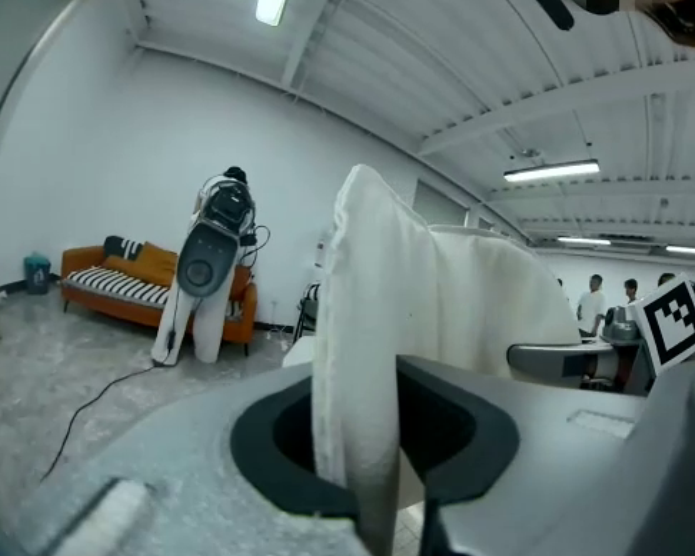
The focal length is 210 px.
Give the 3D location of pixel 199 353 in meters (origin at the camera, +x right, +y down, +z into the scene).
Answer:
(-1.153, 0.608, 1.510)

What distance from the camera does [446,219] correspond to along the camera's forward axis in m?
3.527

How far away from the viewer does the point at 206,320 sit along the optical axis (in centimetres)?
149.6

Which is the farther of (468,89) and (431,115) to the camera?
(431,115)

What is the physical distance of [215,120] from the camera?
6.003 feet

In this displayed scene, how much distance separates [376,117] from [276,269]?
2317mm

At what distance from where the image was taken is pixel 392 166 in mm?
2816

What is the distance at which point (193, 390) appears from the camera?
47.07 inches

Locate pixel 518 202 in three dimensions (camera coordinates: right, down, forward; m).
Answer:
(3.411, -1.459, 3.426)

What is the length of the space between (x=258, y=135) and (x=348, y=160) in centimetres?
114.2

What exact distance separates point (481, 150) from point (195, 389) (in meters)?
3.986

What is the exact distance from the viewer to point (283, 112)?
2.102 m

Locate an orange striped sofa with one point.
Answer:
(132, 283)

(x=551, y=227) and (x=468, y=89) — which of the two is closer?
(x=468, y=89)

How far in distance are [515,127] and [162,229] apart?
402.9 centimetres

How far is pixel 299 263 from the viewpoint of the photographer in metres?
2.530

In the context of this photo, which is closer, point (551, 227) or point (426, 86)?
point (426, 86)

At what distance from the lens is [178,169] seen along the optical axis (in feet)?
5.895
